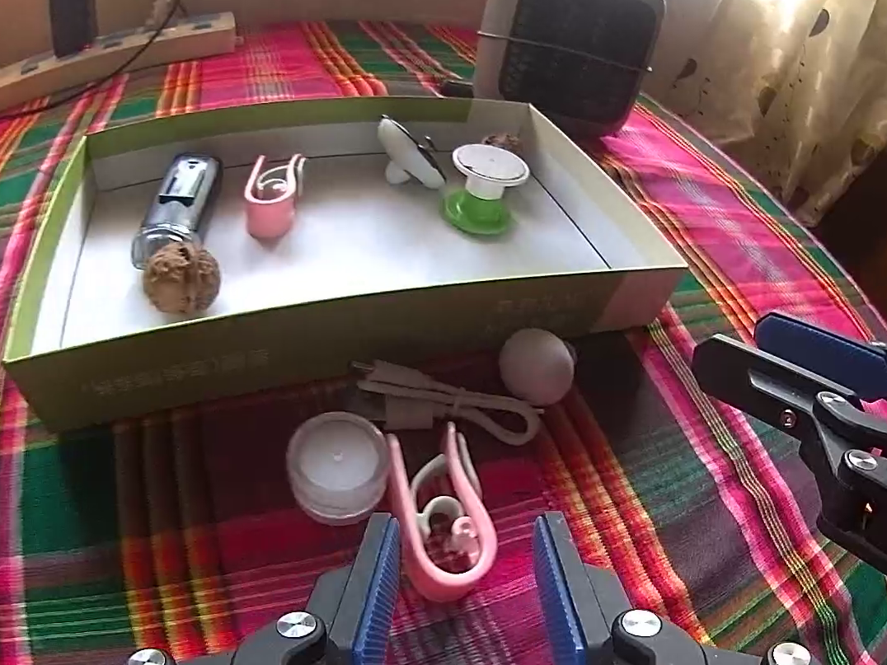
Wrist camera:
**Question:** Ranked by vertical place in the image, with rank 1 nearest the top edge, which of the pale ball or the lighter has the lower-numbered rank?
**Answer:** the lighter

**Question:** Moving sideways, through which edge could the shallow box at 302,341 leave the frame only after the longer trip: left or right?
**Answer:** right

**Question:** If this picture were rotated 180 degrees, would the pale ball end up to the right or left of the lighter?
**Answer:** left

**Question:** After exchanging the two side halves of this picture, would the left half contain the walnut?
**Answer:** no

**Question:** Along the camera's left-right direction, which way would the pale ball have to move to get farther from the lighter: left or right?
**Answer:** right

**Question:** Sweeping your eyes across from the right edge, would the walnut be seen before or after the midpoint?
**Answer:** after

